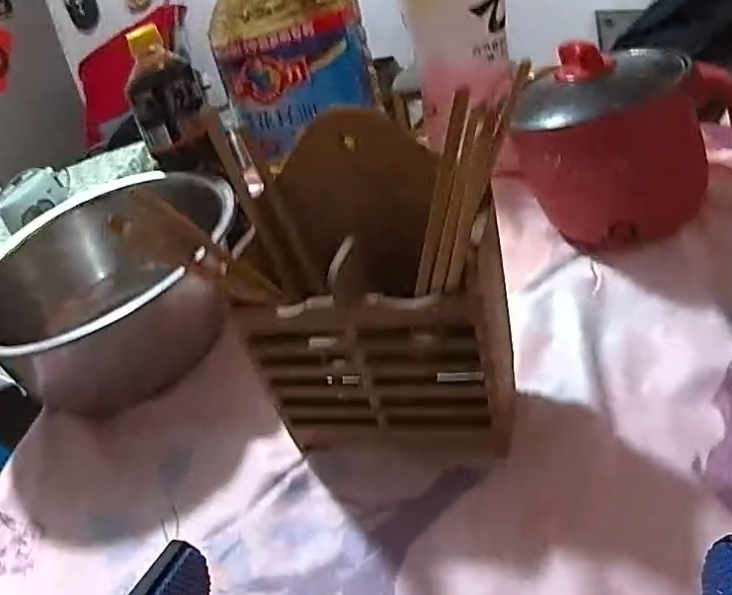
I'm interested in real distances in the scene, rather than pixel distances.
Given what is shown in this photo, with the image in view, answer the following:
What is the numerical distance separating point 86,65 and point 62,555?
3035 mm

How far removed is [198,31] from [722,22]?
2.538 m

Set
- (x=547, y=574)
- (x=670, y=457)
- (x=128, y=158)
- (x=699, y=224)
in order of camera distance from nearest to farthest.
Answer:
(x=547, y=574), (x=670, y=457), (x=699, y=224), (x=128, y=158)

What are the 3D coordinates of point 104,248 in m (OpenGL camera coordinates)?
(-0.280, 0.057, -0.606)

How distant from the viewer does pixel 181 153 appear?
0.597 metres

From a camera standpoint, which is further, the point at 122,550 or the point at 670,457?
the point at 122,550

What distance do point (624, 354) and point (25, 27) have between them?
3.251m

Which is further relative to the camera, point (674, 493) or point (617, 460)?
point (617, 460)

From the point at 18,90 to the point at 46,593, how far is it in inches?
116.14

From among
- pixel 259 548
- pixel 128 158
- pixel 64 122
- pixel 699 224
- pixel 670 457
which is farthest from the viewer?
pixel 64 122

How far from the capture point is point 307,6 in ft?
1.873

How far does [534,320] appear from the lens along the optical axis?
0.432 meters

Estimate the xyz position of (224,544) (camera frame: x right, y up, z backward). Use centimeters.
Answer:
(-9.1, -14.8, -34.8)

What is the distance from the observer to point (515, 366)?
1.317ft

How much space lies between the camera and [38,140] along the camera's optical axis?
8.781 ft

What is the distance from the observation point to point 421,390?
0.330m

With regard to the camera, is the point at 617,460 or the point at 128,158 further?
the point at 128,158

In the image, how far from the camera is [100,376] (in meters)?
0.437

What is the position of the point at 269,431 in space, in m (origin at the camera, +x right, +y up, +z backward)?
(-0.069, -0.092, -0.416)

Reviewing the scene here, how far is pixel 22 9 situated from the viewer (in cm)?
251.4

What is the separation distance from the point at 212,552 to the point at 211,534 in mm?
15

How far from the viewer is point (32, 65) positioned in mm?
2625

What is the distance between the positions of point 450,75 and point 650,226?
245 mm
